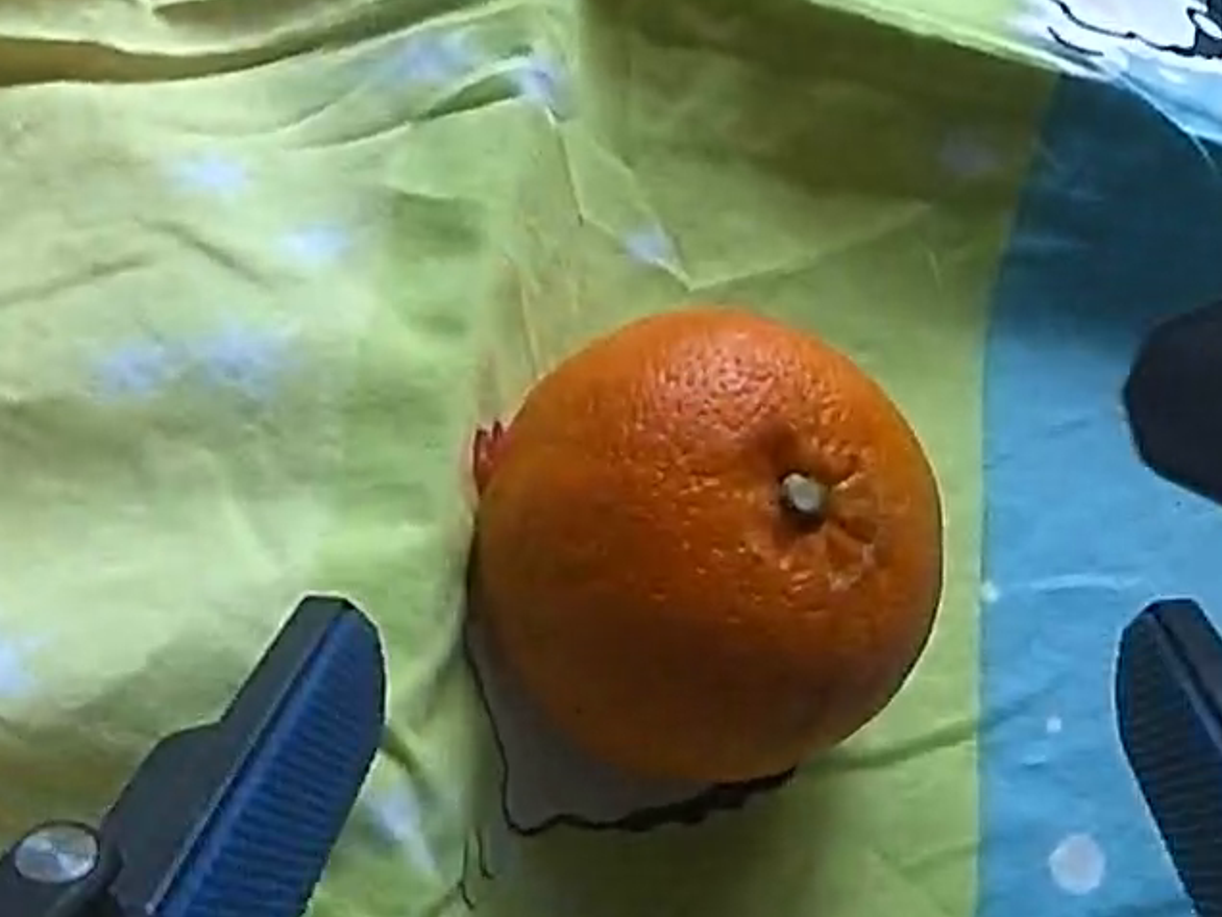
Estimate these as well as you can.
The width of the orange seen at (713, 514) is 0.060m.
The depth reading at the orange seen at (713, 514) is 0.135m.
